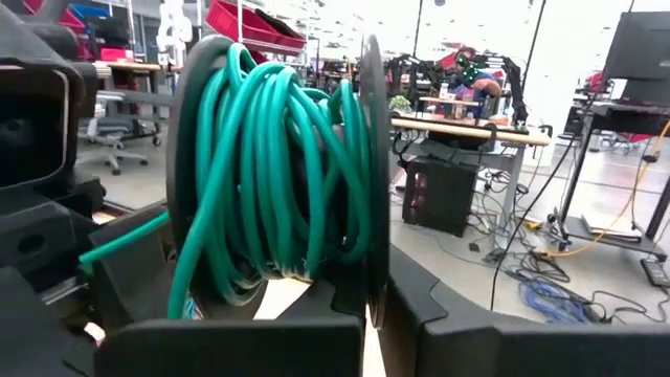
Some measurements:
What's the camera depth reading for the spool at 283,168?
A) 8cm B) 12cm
A) 8cm
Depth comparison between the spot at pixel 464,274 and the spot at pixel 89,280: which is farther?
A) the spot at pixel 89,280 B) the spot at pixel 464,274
B) the spot at pixel 464,274
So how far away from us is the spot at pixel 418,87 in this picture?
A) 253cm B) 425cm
A) 253cm
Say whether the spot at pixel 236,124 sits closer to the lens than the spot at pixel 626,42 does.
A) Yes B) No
A) Yes
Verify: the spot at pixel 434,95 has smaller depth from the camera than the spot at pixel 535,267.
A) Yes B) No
B) No
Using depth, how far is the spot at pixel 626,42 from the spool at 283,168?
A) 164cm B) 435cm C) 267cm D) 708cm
C) 267cm
